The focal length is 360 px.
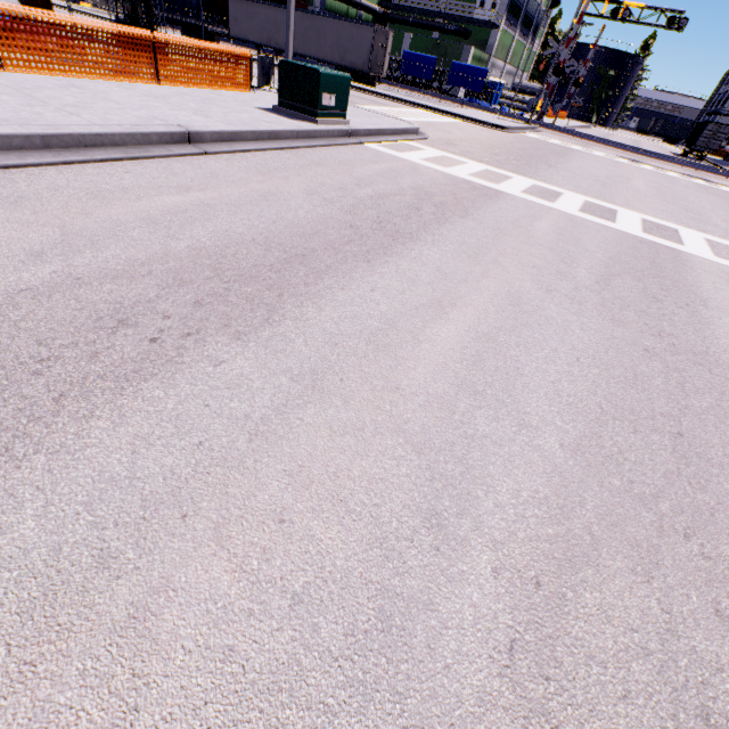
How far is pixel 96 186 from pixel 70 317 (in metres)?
2.82

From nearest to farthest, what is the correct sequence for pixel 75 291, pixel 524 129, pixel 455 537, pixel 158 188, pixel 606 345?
pixel 455 537 < pixel 75 291 < pixel 606 345 < pixel 158 188 < pixel 524 129

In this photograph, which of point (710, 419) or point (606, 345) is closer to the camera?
point (710, 419)

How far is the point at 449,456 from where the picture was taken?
7.36 ft

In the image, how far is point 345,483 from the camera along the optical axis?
1.97 meters

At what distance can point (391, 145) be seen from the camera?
10.6 meters

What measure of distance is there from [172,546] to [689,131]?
117084mm

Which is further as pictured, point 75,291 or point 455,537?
point 75,291

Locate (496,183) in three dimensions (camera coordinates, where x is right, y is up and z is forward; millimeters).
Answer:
(3296, 4524, 9133)

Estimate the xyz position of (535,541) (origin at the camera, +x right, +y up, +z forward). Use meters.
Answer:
(0.90, -0.93, 1.92)

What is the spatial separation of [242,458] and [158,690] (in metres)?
0.95

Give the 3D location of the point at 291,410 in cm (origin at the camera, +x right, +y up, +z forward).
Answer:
(-46, -29, 228)

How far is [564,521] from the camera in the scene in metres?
2.04

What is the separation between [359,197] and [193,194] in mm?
2565

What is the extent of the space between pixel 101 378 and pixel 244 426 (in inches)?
36.5

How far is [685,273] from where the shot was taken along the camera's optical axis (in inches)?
244

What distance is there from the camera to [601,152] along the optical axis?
24.4 m

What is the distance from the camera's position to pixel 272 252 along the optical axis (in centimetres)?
392

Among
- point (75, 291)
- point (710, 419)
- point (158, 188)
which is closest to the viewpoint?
point (75, 291)

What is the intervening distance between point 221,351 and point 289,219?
2805mm

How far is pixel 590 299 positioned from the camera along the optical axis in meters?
4.57

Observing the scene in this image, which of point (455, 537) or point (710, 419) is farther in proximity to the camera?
point (710, 419)

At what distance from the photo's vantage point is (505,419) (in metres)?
2.59
